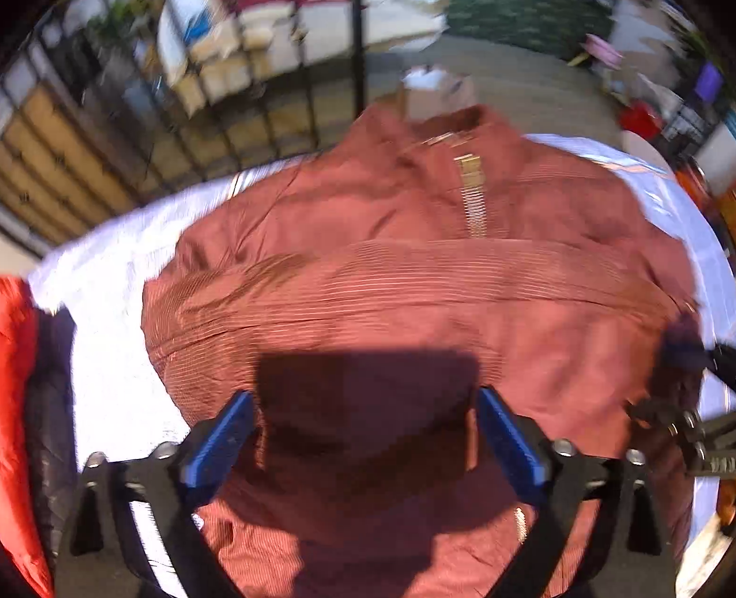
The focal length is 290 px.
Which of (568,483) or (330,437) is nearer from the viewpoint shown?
(568,483)

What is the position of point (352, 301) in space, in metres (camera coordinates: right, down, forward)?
(-0.006, 0.001, 0.111)

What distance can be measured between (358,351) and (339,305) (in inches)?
0.79

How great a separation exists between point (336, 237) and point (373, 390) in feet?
0.363

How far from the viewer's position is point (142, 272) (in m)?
0.209

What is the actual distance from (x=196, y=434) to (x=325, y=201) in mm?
164

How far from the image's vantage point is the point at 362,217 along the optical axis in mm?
191

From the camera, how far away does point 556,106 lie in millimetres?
971

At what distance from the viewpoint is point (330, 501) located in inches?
4.44

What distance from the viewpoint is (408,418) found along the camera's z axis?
0.374 ft

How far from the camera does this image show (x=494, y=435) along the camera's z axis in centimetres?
8.8

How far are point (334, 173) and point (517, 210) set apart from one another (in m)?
0.140

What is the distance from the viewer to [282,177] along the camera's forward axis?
0.200 meters

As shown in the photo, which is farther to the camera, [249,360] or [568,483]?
[249,360]

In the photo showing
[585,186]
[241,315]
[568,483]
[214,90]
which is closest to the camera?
[568,483]

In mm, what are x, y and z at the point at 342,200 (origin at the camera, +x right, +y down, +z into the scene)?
(-17, -68, 192)

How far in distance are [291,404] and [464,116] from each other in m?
0.276

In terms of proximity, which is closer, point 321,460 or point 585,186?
point 321,460

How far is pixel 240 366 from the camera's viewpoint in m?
0.111

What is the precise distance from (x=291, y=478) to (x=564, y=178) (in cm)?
29.4

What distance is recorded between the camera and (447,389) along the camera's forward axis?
0.114 meters

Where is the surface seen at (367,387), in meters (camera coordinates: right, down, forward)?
(0.000, 0.036, 0.113)

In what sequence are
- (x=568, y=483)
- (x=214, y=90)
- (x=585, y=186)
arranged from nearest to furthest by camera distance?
(x=568, y=483) < (x=585, y=186) < (x=214, y=90)
